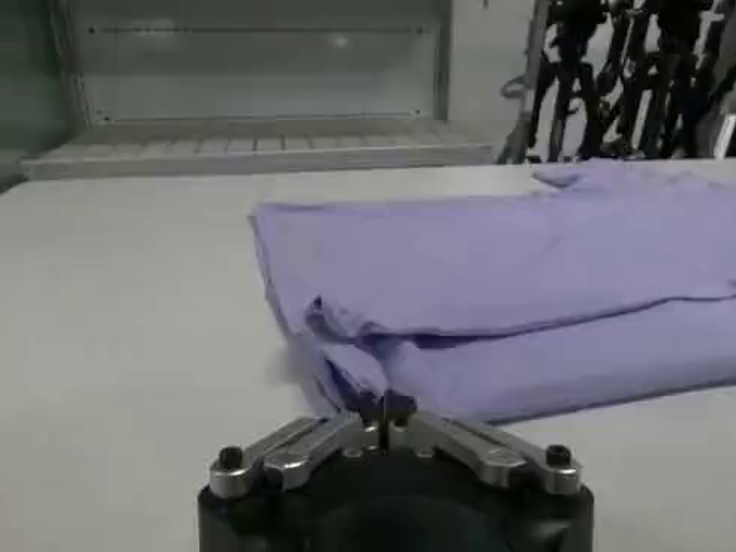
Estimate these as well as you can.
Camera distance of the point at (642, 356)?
26.9 cm
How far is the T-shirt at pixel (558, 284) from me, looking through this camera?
34.7 cm
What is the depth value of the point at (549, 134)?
122.4 cm
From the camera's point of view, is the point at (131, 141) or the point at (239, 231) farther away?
The point at (131, 141)
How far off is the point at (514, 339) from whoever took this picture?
28.4 cm
